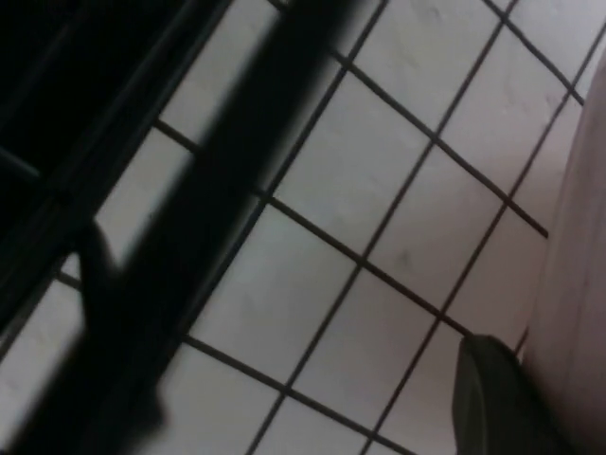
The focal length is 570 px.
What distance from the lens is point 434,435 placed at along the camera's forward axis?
0.263 m

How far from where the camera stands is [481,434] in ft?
0.261

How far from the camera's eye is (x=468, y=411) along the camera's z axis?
3.45 inches

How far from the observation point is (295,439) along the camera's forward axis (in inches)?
9.30

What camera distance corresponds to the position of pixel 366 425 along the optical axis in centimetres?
24.9

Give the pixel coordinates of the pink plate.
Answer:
(577, 284)

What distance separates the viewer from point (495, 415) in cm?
8.3

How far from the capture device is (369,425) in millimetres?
250

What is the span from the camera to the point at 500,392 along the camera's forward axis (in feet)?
0.297
